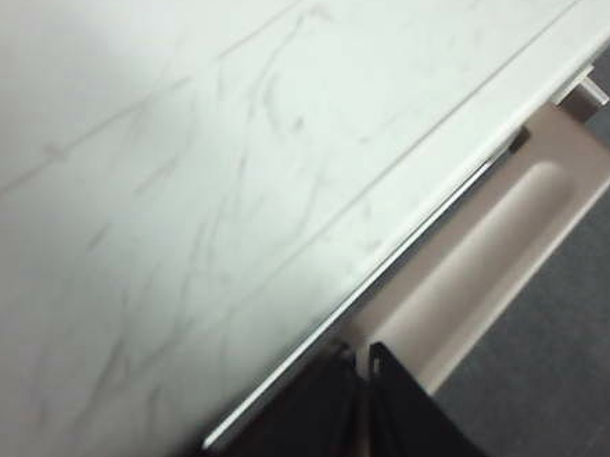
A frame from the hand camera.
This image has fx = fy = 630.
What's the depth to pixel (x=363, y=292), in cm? About 12.4 centimeters
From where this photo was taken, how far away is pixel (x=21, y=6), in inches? About 5.2 inches
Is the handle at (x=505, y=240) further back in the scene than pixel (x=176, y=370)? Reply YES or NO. YES
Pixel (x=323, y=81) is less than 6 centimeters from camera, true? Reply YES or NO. NO
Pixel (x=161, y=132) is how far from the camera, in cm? About 12.5 centimeters
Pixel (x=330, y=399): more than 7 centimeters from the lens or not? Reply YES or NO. YES
